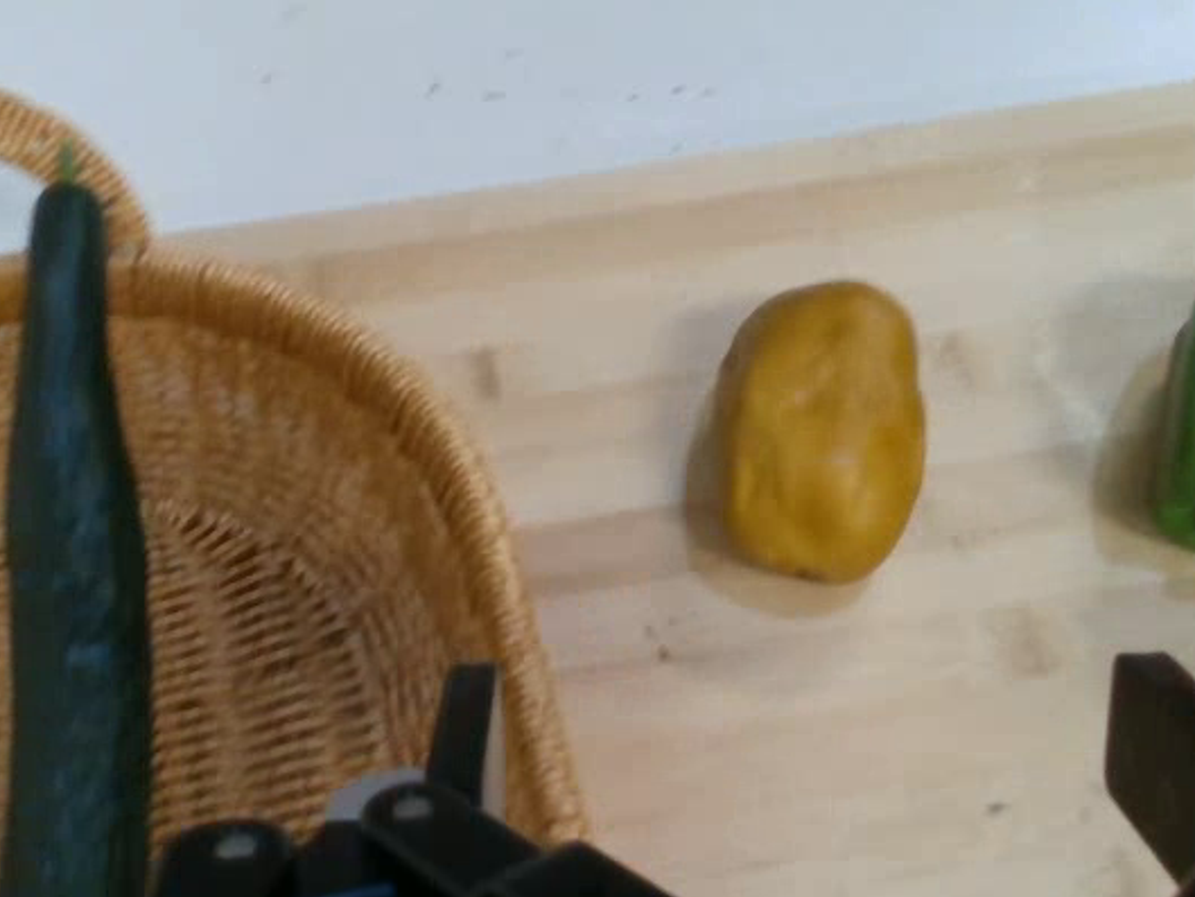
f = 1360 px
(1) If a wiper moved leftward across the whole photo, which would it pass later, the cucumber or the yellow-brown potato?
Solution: the cucumber
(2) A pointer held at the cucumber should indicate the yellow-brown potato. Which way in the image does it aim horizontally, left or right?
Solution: right
